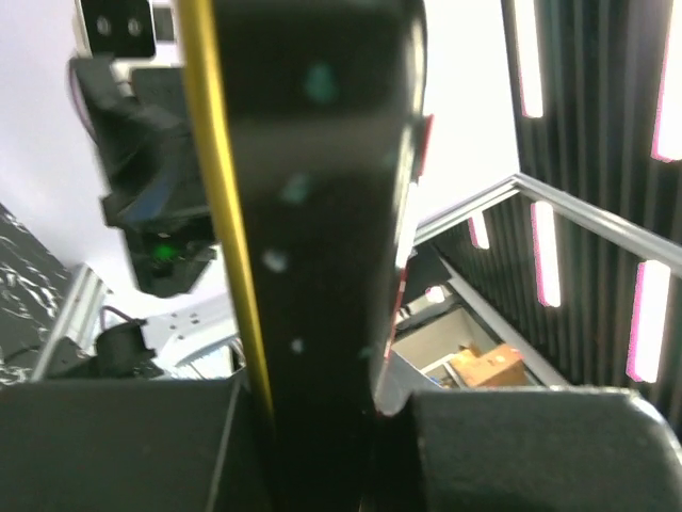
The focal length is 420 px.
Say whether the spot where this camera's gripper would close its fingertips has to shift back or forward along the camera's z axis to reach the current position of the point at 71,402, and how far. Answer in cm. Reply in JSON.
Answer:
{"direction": "back", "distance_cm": 9.8}

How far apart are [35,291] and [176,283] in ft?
1.354

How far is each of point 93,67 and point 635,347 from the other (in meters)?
2.710

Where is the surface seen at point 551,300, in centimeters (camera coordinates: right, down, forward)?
(162.3, 31.4, 320.9)

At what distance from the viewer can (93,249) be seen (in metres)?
0.783

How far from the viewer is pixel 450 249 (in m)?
4.651

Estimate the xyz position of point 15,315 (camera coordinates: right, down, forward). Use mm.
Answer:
(-450, 76, 565)

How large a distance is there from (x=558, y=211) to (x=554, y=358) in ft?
10.916

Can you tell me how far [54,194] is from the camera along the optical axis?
713 mm

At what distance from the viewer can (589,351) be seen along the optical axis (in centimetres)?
312.0

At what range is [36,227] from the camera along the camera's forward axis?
0.707 m

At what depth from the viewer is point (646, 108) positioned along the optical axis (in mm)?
1891

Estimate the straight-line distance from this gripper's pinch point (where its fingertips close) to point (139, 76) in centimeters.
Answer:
22.3

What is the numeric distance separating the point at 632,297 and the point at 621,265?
0.210 m

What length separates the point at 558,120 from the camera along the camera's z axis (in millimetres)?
2496

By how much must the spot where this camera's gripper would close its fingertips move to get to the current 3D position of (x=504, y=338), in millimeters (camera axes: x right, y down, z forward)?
(1597, 757, 3929)

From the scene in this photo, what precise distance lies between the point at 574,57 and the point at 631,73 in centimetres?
37.1

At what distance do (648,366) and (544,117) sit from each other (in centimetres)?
157.1

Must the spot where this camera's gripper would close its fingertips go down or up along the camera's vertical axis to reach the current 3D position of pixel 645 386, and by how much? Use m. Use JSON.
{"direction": "down", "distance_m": 0.768}

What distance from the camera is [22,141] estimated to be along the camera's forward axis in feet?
2.168

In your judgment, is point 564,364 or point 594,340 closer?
point 594,340

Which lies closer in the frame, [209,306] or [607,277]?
[209,306]

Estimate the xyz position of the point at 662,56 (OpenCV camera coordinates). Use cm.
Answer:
(132.5, -84.5, 170.6)

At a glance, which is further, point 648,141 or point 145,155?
point 648,141

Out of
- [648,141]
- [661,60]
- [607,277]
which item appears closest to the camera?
[661,60]

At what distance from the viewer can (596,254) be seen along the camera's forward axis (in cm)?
258.6

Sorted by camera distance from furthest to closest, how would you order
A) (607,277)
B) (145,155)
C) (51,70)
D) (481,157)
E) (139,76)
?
(607,277), (481,157), (51,70), (139,76), (145,155)
